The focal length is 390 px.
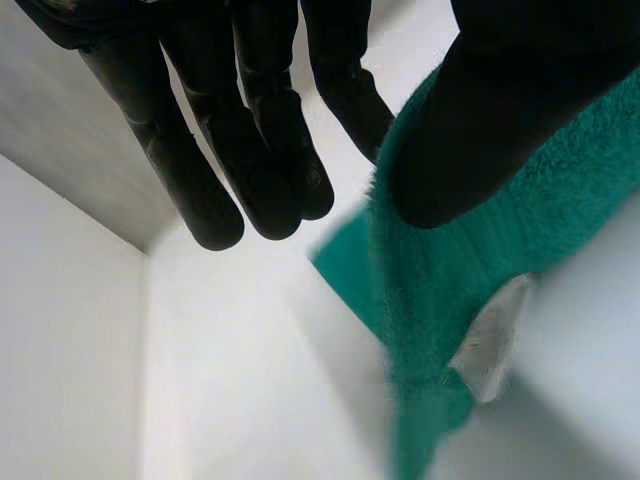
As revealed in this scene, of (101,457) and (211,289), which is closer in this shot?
(101,457)

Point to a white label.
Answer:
(490, 345)

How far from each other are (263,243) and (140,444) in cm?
26.9

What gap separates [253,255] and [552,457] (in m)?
0.385

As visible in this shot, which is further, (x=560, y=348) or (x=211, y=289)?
(x=211, y=289)

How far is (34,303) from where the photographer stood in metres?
0.460

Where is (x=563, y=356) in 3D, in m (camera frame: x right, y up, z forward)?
(0.152, -0.071, 0.243)

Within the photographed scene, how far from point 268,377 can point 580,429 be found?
0.819ft

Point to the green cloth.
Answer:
[450, 271]

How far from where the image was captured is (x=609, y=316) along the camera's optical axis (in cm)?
24.1

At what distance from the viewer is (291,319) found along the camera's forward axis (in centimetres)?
39.8

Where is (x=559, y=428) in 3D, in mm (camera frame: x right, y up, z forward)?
(138, -107, 225)

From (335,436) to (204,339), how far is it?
23.2 cm

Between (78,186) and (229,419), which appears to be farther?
(78,186)

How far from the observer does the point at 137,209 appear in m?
0.731

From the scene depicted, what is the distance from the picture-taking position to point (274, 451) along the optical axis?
0.322 metres

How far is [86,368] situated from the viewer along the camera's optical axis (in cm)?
45.5

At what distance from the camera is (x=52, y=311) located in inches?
18.62

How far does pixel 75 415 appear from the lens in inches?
15.86
